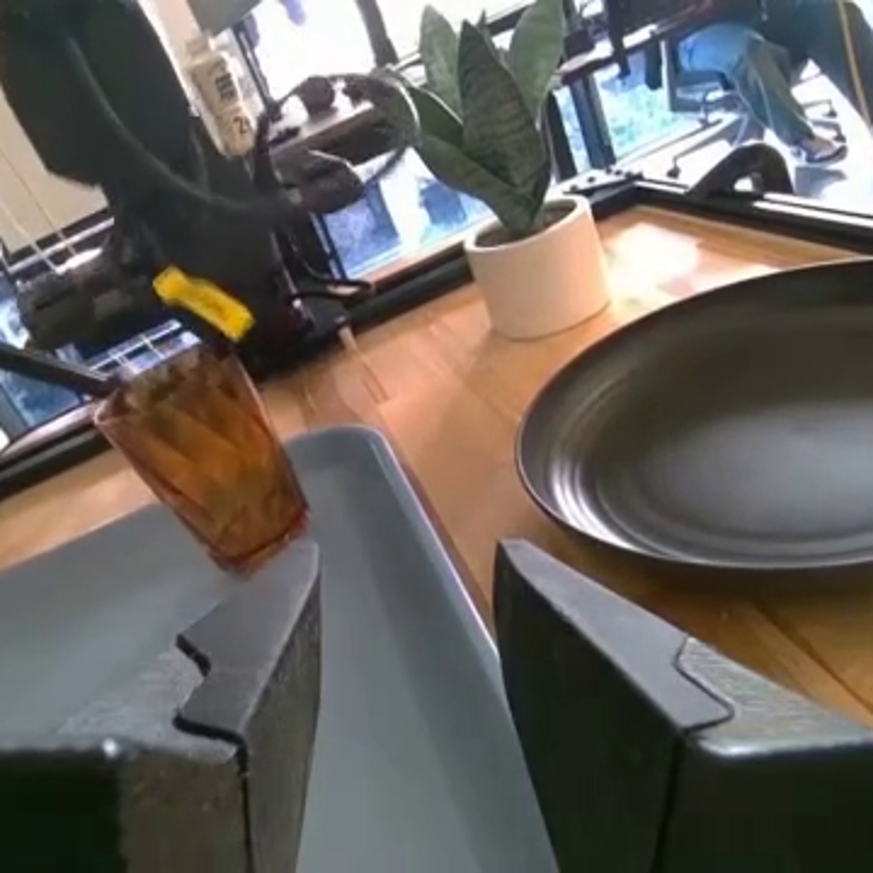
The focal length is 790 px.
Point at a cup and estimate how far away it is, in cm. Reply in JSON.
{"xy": [185, 420], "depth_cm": 41.8}
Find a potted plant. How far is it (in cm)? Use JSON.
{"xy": [469, 117], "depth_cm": 53.0}
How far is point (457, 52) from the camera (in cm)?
53.4
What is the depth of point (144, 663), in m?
0.44
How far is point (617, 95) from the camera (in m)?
2.93
